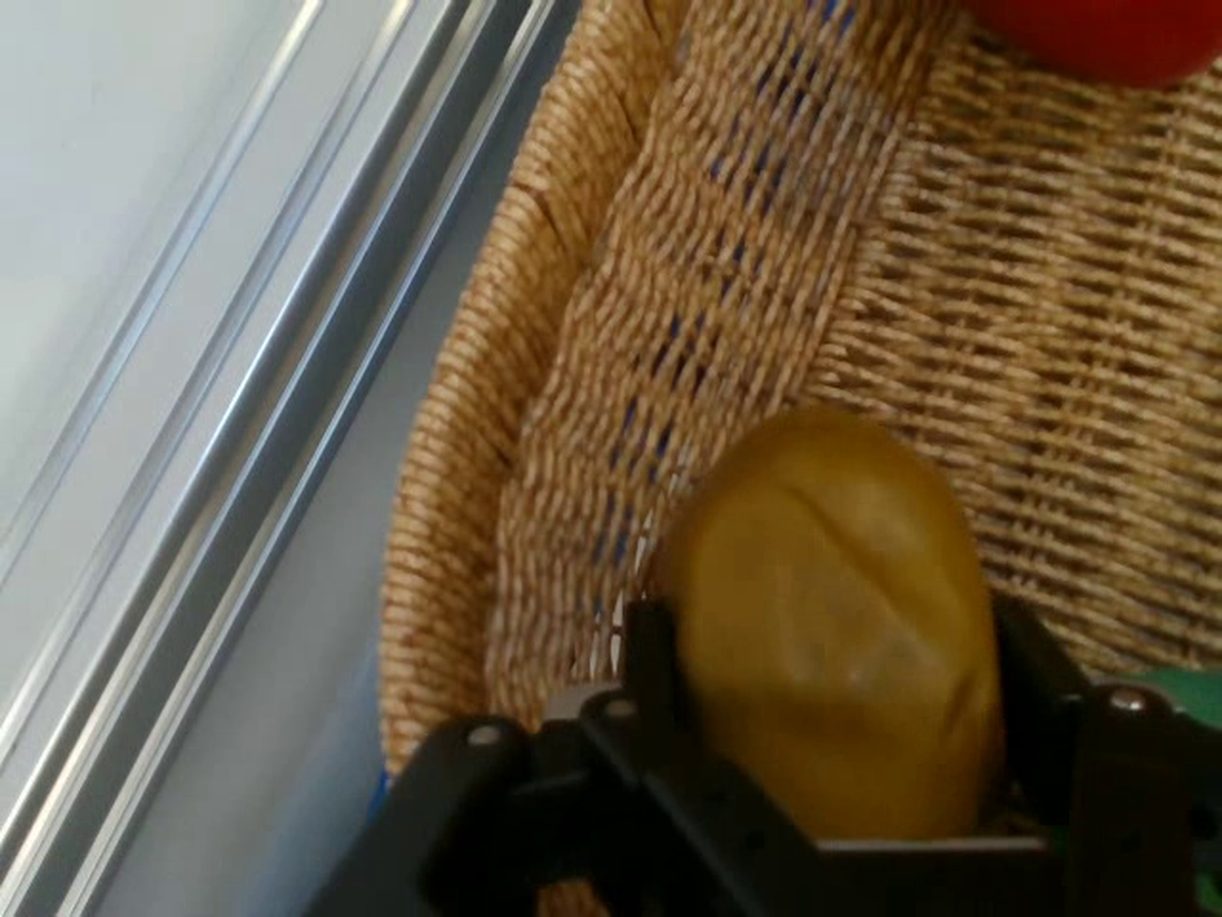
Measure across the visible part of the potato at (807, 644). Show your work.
Actual size ≈ 4.4 cm
Edge pixels: (688, 682), (988, 587)
Size in the image = √((988 - 688)² + (682 - 587)²) = 315 px
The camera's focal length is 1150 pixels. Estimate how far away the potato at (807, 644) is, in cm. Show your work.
Depth = focal length · actual size / size in the image = 1150 · 4.4 / 315 = 16.1 cm
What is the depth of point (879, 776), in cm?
15.0
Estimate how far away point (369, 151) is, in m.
0.324
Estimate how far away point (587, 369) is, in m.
0.217
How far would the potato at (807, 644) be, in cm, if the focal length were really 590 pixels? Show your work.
Depth = focal length · actual size / size in the image = 590 · 4.4 / 315 = 8.2 cm
